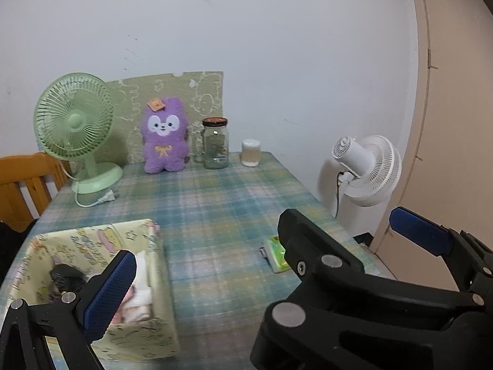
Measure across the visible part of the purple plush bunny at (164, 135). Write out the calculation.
Actual span ≈ 13.4 cm
Opposite edges: (142, 137), (188, 133)
Span in the image = √((188 − 142)² + (137 − 133)²) = 46 px
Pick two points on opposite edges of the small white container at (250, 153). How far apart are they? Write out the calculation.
Actual span ≈ 8.4 cm
Opposite edges: (249, 167), (251, 139)
Span in the image = √((251 − 249)² + (167 − 139)²) = 28 px
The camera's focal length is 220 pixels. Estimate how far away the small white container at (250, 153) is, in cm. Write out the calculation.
Depth = focal length × actual span / span in the image = 220 × 8.4 / 28 = 66.0 cm
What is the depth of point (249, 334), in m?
0.22
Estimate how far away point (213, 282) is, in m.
0.30
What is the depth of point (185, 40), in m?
0.52
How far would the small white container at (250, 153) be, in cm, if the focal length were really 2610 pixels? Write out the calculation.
Depth = focal length × actual span / span in the image = 2610 × 8.4 / 28 = 783.0 cm
